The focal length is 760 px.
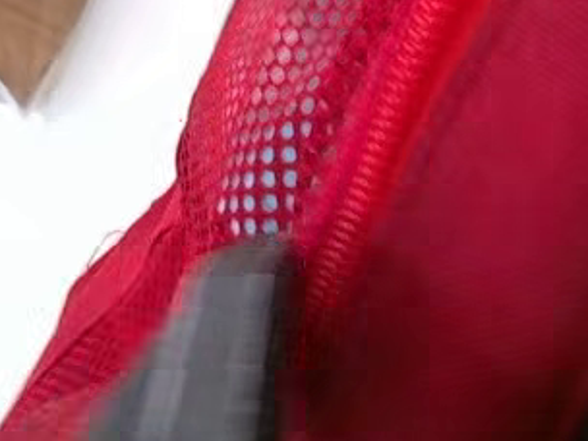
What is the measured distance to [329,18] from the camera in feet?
0.360

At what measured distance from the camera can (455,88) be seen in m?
0.081

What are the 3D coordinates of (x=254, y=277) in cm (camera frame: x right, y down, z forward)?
(-0.4, 0.5, 7.3)

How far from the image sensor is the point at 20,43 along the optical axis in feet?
1.651

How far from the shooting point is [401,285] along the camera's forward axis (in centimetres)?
8.2

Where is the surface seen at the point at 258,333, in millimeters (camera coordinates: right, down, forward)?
(-3, 10, 68)

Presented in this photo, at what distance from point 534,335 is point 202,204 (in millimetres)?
75

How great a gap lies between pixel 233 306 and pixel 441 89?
1.32 inches

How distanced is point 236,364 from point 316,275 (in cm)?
2.7

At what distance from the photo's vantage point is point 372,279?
0.280 ft

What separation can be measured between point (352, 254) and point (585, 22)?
0.114 ft

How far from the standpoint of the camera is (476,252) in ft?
0.248

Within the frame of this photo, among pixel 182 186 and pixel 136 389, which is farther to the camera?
pixel 182 186

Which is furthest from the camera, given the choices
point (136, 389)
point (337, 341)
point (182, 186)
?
point (182, 186)

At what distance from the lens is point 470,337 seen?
74 millimetres

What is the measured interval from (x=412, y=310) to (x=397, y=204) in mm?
12

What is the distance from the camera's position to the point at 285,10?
0.388 feet

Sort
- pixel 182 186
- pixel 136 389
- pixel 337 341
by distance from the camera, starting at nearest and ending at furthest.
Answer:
pixel 136 389, pixel 337 341, pixel 182 186

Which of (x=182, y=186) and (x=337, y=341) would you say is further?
(x=182, y=186)

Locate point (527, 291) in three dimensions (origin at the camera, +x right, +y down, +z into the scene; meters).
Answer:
(0.022, 0.007, 0.070)

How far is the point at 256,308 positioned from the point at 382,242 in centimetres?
2.1

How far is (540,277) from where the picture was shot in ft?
0.228
